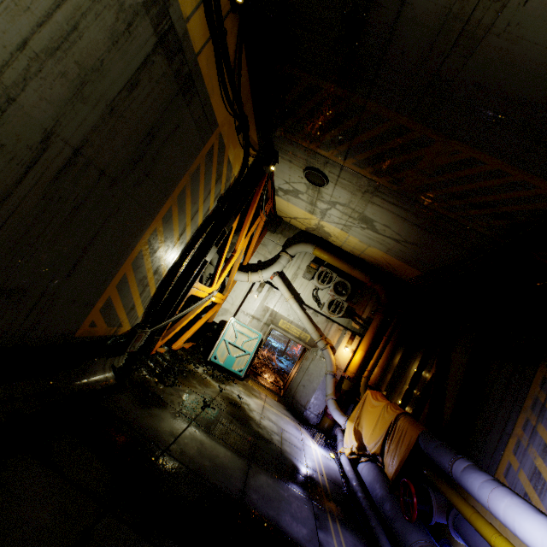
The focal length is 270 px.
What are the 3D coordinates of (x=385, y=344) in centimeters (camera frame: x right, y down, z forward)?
(444, 278, 1080)

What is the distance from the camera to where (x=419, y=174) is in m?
6.03

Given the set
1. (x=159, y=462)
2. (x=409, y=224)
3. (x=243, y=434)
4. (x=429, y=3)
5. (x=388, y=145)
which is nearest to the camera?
(x=429, y=3)

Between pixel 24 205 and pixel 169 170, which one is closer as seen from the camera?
pixel 24 205

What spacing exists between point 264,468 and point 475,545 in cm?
381

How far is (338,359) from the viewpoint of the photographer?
37.8 ft

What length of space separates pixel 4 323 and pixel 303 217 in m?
9.94

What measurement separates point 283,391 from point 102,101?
12642 millimetres

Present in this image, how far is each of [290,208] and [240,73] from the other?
6995 millimetres

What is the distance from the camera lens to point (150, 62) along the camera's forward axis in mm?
3211

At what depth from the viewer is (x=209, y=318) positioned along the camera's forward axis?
1226 cm

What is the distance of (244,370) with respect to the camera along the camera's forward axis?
11.2m

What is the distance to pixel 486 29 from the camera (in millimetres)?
3346

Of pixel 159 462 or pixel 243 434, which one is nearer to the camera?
pixel 159 462

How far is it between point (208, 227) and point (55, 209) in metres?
3.72

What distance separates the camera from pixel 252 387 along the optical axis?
37.0 feet

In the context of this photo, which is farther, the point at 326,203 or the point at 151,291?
the point at 326,203

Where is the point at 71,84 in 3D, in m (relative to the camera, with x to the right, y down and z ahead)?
(-1.92, -1.79, 2.59)

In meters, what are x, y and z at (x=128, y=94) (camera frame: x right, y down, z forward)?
(-1.67, -2.07, 3.16)

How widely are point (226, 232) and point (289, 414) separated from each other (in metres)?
7.43

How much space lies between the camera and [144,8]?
2.83 m

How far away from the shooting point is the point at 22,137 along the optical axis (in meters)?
2.46

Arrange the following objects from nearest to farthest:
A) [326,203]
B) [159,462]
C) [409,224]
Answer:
1. [159,462]
2. [409,224]
3. [326,203]
